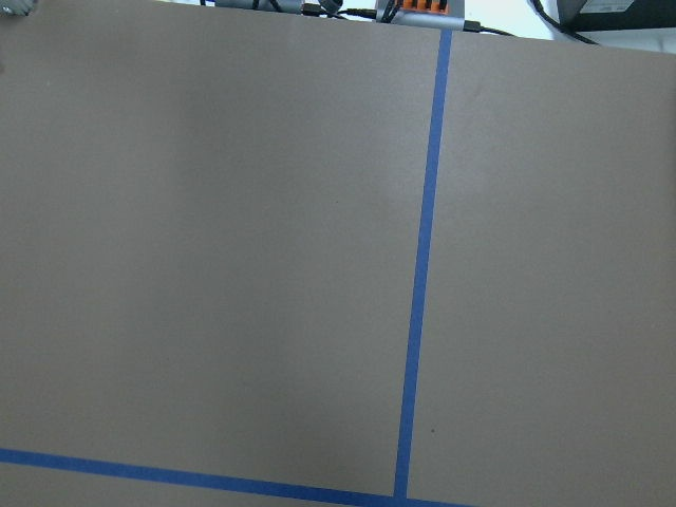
- Where along the depth axis is the point at (393, 481), counting from the camera?
A. 37.7 cm
B. 19.2 cm
- A
- What's the camera depth reading for the point at (322, 340)?
A. 18.5 cm
B. 8.7 cm
C. 39.4 cm
D. 83.8 cm
- C
- How far back from the lens is the point at (15, 252)?
A. 121.5 cm
B. 70.2 cm
C. 40.6 cm
- C
